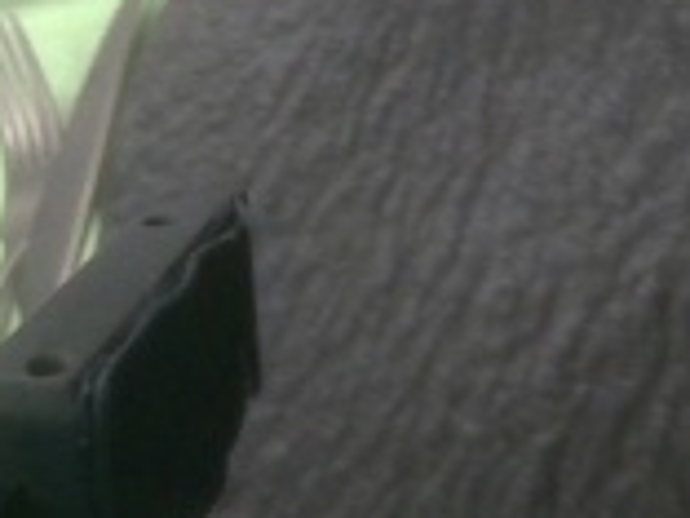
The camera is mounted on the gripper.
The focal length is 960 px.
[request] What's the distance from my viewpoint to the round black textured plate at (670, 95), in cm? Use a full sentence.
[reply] As far as I can tell, the round black textured plate at (670, 95) is 16.2 cm from the camera.
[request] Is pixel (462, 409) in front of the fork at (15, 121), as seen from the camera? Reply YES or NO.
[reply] YES
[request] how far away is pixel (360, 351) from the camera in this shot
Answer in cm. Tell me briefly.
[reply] Pixel (360, 351) sits 18.0 cm from the camera.
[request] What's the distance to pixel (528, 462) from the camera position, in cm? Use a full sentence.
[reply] Seen from the camera, pixel (528, 462) lies at a depth of 14.8 cm.
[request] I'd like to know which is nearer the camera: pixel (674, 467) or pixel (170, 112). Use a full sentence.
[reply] Out of pixel (674, 467) and pixel (170, 112), closest to the camera is pixel (674, 467).
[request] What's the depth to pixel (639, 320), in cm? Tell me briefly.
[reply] The distance between the lens and pixel (639, 320) is 14.9 cm.
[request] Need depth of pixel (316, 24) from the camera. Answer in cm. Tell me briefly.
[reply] Pixel (316, 24) appears at a camera distance of 22.3 cm.
